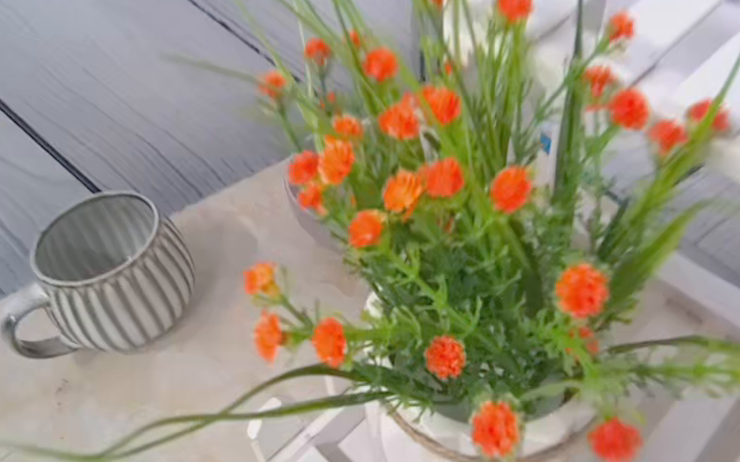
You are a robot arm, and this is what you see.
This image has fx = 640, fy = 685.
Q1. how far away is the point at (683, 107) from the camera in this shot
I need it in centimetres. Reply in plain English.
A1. Roughly 16.5 cm from the viewpoint.

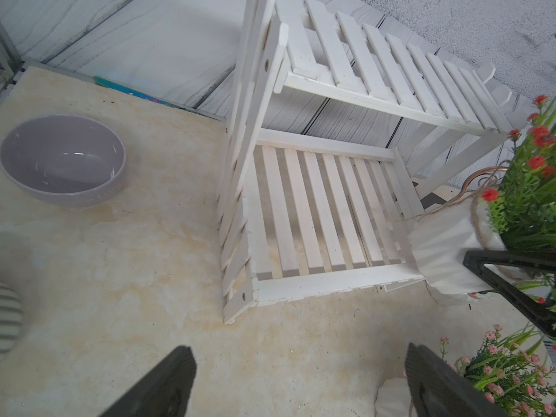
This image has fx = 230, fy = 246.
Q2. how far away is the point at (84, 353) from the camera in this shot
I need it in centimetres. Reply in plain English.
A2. Roughly 26.6 cm from the viewpoint.

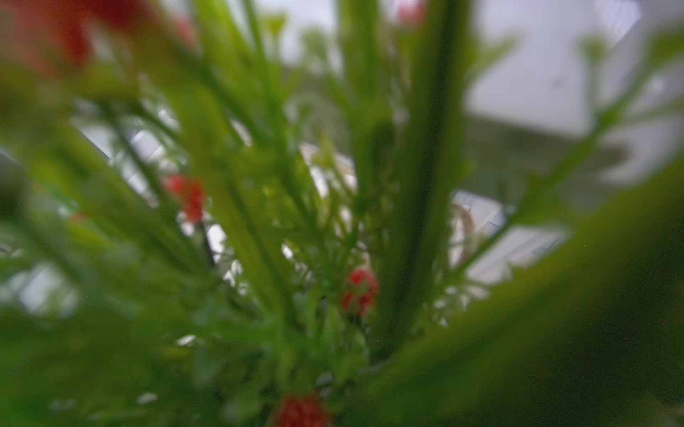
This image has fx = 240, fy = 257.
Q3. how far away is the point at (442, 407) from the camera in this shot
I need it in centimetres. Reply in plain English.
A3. Roughly 7.6 cm from the viewpoint.

